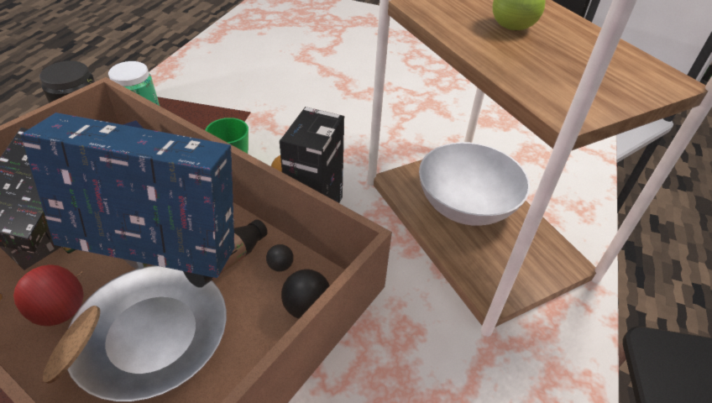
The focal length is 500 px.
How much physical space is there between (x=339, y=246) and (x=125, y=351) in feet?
1.010

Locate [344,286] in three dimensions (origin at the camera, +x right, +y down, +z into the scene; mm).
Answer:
(-13, 100, 584)

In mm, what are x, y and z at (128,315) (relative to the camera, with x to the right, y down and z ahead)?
(-305, 153, 668)

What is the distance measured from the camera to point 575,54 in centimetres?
56.6

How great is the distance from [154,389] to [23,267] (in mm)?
302

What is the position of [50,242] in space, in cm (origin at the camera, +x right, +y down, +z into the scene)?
(-44.9, 6.0, 73.2)

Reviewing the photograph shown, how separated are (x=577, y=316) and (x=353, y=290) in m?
0.332

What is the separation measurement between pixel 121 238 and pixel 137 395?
0.610ft

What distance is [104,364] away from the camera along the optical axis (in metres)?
0.614

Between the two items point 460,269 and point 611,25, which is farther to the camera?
point 460,269

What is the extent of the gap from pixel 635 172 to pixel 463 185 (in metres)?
1.211

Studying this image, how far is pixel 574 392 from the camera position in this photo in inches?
24.54

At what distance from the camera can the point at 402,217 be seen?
81.2 centimetres

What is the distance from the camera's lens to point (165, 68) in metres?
1.136

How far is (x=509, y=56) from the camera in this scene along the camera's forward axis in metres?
0.556

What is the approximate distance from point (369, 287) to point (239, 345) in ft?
0.608

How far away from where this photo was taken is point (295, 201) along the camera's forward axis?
2.342 ft

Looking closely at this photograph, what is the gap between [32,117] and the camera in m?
0.791

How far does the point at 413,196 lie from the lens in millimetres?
840

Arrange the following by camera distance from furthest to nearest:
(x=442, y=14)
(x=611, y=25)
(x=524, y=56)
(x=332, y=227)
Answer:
(x=332, y=227) → (x=442, y=14) → (x=524, y=56) → (x=611, y=25)

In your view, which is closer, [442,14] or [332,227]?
[442,14]

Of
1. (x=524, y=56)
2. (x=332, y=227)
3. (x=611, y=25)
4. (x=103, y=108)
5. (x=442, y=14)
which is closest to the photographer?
(x=611, y=25)

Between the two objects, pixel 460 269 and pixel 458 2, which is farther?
pixel 460 269
